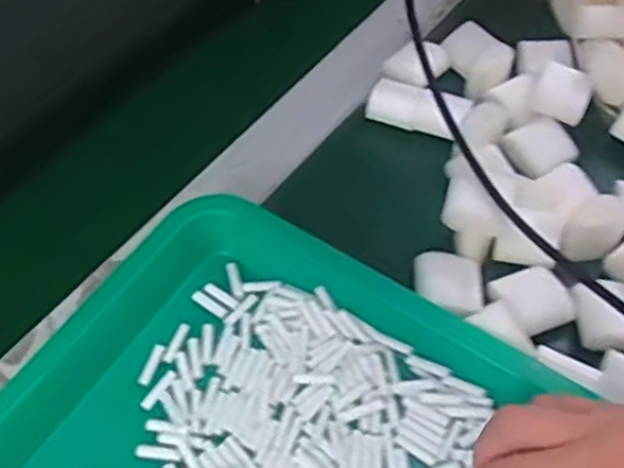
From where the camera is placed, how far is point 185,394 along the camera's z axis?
0.39 m

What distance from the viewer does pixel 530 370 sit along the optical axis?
0.36 m

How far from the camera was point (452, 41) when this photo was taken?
50.9 centimetres

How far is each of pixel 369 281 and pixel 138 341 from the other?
0.13 meters

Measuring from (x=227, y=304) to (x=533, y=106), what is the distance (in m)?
0.24

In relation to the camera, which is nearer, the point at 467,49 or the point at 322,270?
the point at 322,270

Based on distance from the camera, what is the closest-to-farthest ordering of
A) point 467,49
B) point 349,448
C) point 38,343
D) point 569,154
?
point 349,448
point 38,343
point 569,154
point 467,49

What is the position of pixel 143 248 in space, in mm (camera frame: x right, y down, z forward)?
(-99, 8, 426)

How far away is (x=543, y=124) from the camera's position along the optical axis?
462 millimetres

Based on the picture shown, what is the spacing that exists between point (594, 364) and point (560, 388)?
0.108 ft

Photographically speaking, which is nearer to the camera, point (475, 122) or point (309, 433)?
point (309, 433)

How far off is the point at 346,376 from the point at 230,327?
0.232 feet

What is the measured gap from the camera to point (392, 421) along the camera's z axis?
372 millimetres

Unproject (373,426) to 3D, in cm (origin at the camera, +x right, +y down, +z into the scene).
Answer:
(3.1, 9.7, 37.1)

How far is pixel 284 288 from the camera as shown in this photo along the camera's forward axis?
413 millimetres

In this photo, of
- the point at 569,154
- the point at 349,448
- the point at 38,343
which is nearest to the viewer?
the point at 349,448

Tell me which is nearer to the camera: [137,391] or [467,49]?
[137,391]

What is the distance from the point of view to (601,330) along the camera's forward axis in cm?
38.3

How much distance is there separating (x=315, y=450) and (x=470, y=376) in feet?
0.29

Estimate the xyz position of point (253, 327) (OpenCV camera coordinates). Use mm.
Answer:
(-33, 51, 405)

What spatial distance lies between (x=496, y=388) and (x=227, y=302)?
153mm

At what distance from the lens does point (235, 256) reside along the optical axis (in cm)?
42.5

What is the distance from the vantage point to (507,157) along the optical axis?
45.6 cm
